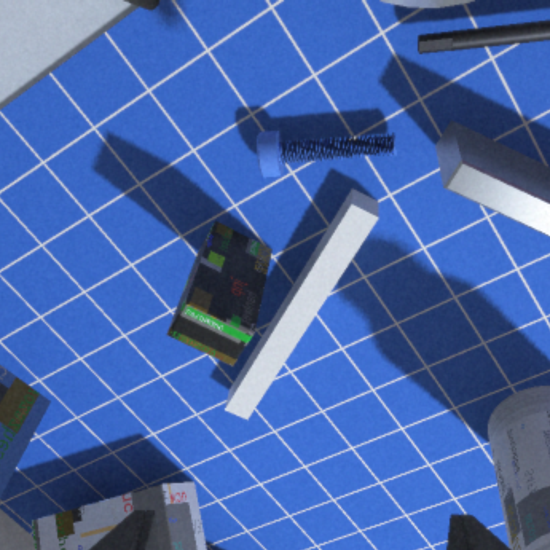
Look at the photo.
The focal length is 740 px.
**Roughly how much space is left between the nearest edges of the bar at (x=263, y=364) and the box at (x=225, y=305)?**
About 14 mm

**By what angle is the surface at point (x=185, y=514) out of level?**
About 90 deg

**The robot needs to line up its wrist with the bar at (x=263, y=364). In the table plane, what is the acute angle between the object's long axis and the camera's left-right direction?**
About 64 deg

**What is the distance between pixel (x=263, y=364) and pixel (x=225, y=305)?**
About 62 mm

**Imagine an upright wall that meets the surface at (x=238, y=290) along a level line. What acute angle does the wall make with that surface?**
About 0 deg

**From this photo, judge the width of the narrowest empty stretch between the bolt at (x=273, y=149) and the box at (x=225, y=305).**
About 29 mm

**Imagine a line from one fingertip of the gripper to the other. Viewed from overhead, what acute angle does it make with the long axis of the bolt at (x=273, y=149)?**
About 7 deg

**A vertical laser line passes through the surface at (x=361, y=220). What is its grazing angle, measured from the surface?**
About 89 deg

